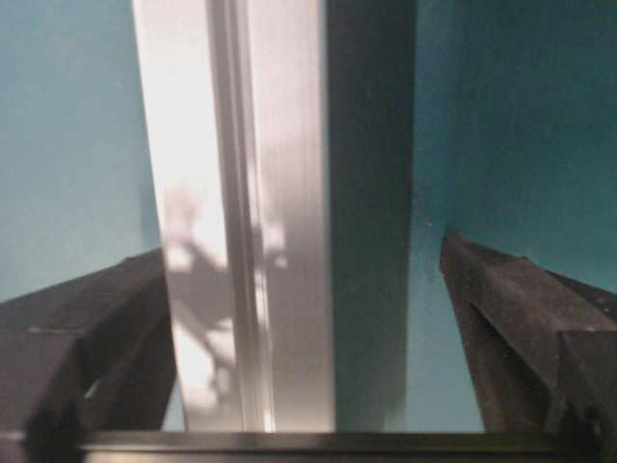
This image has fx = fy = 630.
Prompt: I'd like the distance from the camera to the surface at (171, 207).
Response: Roughly 9.8 centimeters.

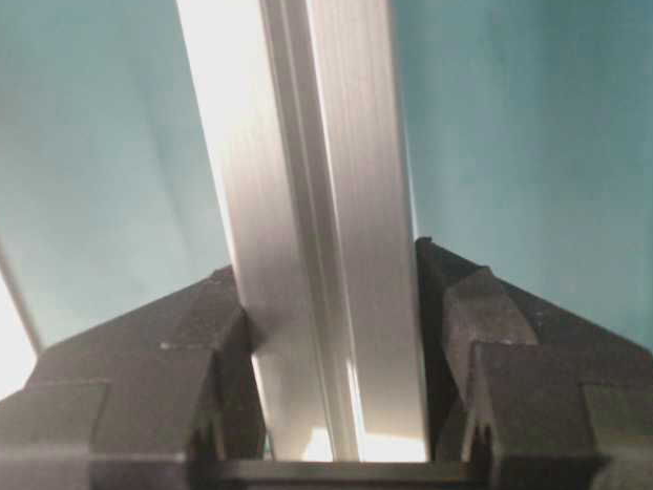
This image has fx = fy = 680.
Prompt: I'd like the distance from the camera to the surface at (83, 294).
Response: Roughly 46.9 centimeters.

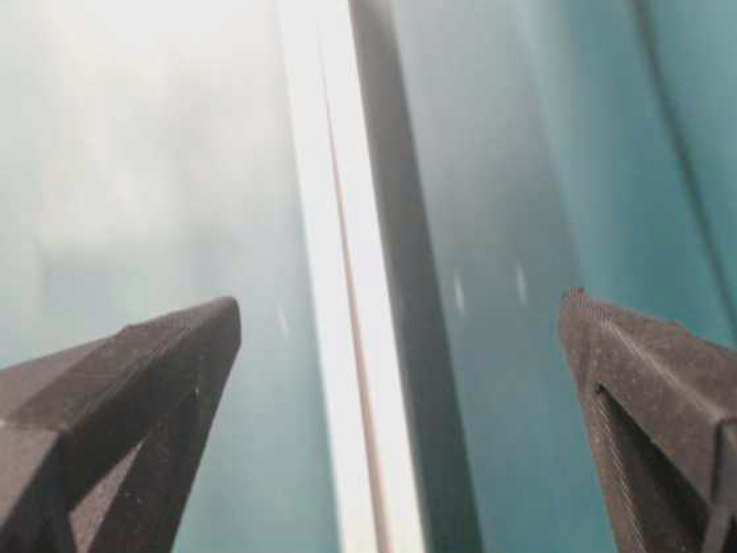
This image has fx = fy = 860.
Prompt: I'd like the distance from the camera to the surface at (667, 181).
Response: Roughly 43.6 centimeters.

